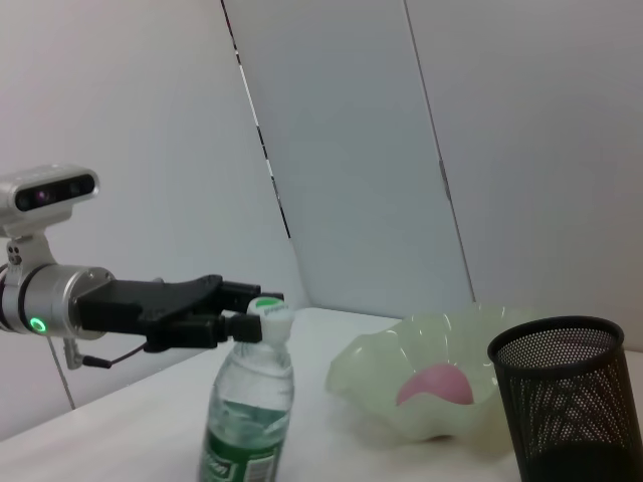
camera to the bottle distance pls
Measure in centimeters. 43.4
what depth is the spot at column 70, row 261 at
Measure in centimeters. 87.1
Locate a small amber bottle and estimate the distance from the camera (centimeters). small amber bottle not found
